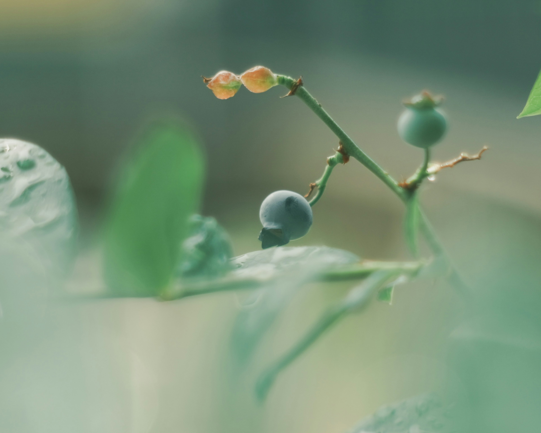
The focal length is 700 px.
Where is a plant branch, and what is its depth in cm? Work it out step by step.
Pixel: (371, 166)
Edge pixels: (283, 75), (467, 288)
Size in pixels = √((467 - 283)² + (288 - 75)²) = 281 px
Real size ≈ 6.0 cm
Depth = focal length × real size / size in pixels = 700 × 6.0 / 281 = 14.9 cm
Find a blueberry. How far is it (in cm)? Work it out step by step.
Pixel: (284, 218)
Edge pixels: (262, 247), (301, 195)
Size in pixels = √((301 - 262)² + (247 - 195)²) = 65 px
Real size ≈ 1.6 cm
Depth = focal length × real size / size in pixels = 700 × 1.6 / 65 = 17.2 cm
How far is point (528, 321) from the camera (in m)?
0.104
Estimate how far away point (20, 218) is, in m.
0.138
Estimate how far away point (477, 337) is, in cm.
10.8
